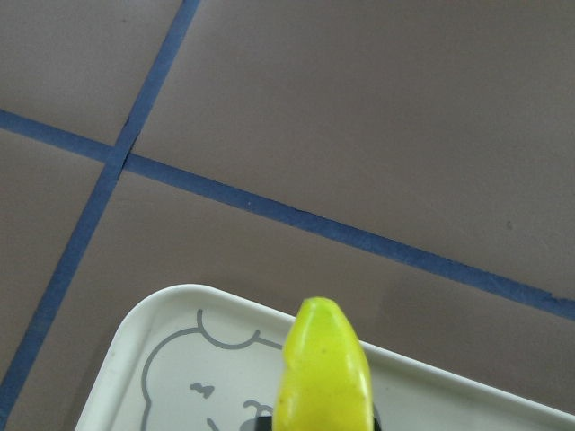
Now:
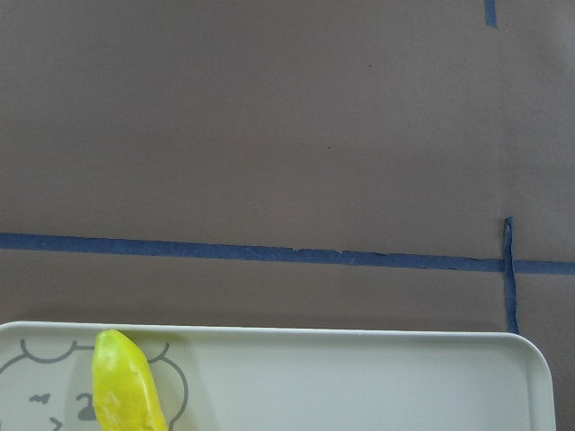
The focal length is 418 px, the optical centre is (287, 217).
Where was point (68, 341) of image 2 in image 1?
[251, 329]
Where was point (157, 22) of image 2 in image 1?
out of view
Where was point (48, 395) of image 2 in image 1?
[212, 388]
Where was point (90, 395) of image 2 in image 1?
[261, 405]
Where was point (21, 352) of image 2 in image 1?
[195, 324]
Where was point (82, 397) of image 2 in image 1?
[250, 404]
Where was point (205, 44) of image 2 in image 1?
[480, 17]
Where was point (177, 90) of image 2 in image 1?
[437, 62]
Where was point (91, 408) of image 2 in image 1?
[259, 420]
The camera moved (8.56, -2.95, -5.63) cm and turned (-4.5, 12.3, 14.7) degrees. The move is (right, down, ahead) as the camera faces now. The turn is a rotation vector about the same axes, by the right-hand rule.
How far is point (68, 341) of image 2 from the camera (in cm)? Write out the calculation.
Match in image 1: (251, 329)
Lens distortion: small
With the camera's turn undone = (251, 329) rotated by (4.5, -12.3, -14.7) degrees = (187, 315)
Disparity in x = 187 - 68 = 119 px
Pixels from centre = 187 - 287 = -100 px
Depth = (focal length * move right - pixels from centre * move ahead) / disparity = (418 * 8.56 - (-100) * (-5.63)) / 119 = (3578.08 - 563) / 119 = 3015.08 / 119 = 25.3 cm
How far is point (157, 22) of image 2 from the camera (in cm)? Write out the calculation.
Match in image 1: out of view, so can't triangulate
Depth ≈ 30.7 cm
